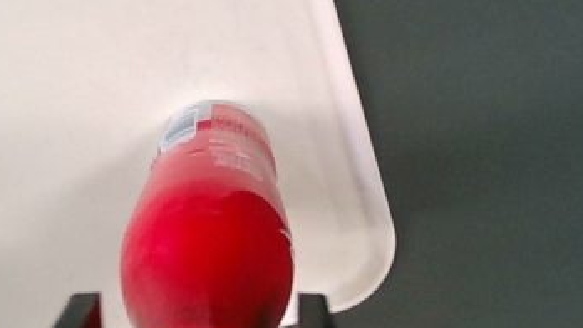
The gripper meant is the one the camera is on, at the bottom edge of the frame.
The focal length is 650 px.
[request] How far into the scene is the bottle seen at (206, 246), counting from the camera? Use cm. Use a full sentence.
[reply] The distance from the camera to the bottle seen at (206, 246) is 15.7cm.
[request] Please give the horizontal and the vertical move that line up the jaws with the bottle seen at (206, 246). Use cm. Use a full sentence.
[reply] Centering the claw on the bottle seen at (206, 246) means moving it 0.4cm to the right and 1.8cm up.
